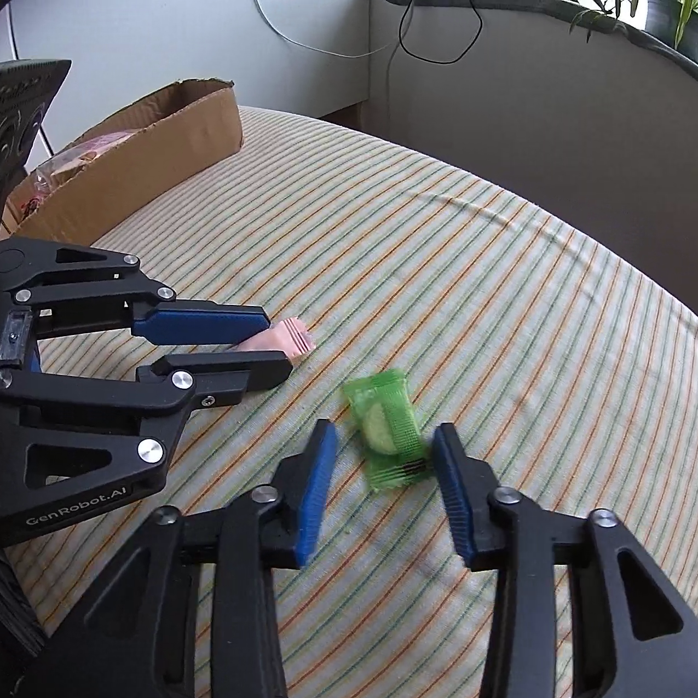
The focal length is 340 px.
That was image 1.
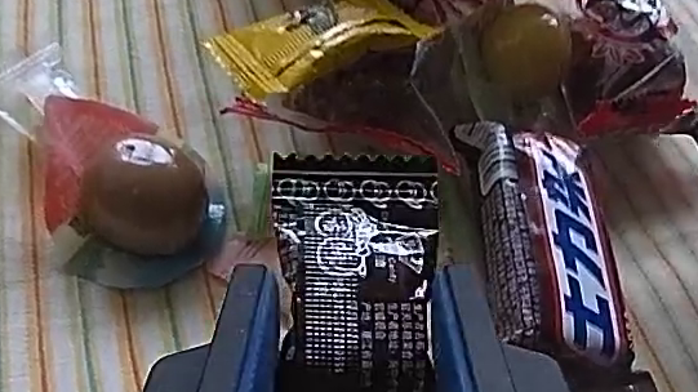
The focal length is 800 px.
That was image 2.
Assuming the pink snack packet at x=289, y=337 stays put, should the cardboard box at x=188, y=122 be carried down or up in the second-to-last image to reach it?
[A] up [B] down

[B]

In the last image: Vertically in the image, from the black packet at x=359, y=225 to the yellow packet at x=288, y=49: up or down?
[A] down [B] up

[B]

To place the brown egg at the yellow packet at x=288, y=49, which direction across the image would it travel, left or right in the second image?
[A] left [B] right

[B]

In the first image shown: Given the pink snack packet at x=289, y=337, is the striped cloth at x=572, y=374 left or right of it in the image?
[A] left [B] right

[B]

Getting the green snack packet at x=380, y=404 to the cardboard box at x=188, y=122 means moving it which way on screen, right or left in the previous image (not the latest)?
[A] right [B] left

[B]

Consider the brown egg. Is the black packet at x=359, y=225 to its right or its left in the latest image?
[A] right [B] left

[A]

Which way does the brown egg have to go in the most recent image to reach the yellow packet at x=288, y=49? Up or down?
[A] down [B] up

[B]

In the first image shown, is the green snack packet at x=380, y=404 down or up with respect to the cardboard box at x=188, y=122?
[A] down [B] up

[A]

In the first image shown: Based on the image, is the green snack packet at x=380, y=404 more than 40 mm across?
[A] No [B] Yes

[A]

